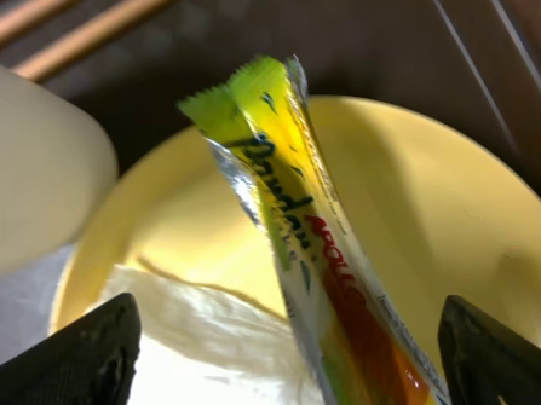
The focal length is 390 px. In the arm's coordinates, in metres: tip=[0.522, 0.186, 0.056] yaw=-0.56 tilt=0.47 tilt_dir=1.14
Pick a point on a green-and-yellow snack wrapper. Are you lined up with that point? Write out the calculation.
Green-and-yellow snack wrapper: pixel (306, 248)
Going straight down, the gripper lands at: (286, 316)
Gap right in the image ≈ 0.005 m
Gap up in the image ≈ 0.018 m
Image right, in the arm's axes = (cos(yaw), sin(yaw)) = (cos(-0.56), sin(-0.56)) = (0.847, -0.531)
Image up, in the arm's axes = (-sin(yaw), cos(yaw)) = (0.531, 0.847)
Move = gap right × image right + gap up × image up = 0.005 × (0.847, -0.531) + 0.018 × (0.531, 0.847) = (0.014, 0.013) m
Goal = tip + move = (0.522, 0.186) + (0.014, 0.013) = (0.536, 0.199) m
Length of the move = √(0.014² + 0.013²) = 0.019 m
Lined up (within 0.02 m)? 0.019 < 0.02, so yes
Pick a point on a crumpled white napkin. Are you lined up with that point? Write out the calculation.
Crumpled white napkin: pixel (197, 325)
Going straight down, the gripper lands at: (286, 316)
Gap right in the image ≈ -0.037 m
Gap up in the image ≈ -0.018 m
Image right, in the arm's axes = (cos(yaw), sin(yaw)) = (cos(-0.56), sin(-0.56)) = (0.847, -0.531)
Image up, in the arm's axes = (-sin(yaw), cos(yaw)) = (0.531, 0.847)
Move = gap right × image right + gap up × image up = -0.037 × (0.847, -0.531) + (-0.018) × (0.531, 0.847) = (-0.041, 0.004) m
Goal = tip + move = (0.522, 0.186) + (-0.041, 0.004) = (0.481, 0.190) m
Length of the move = √((-0.041)² + 0.004²) = 0.041 m
Lined up (within 0.02 m)? 0.041 ≥ 0.02, so no
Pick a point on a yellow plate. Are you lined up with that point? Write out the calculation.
Yellow plate: pixel (458, 212)
Going straight down, the gripper lands at: (286, 316)
Gap right in the image ≈ 0.060 m
Gap up in the image ≈ 0.027 m
Image right, in the arm's axes = (cos(yaw), sin(yaw)) = (cos(-0.56), sin(-0.56)) = (0.847, -0.531)
Image up, in the arm's axes = (-sin(yaw), cos(yaw)) = (0.531, 0.847)
Move = gap right × image right + gap up × image up = 0.060 × (0.847, -0.531) + 0.027 × (0.531, 0.847) = (0.065, -0.009) m
Goal = tip + move = (0.522, 0.186) + (0.065, -0.009) = (0.587, 0.177) m
Length of the move = √(0.065² + (-0.009)²) = 0.066 m
Lined up (within 0.02 m)? 0.066 ≥ 0.02, so no
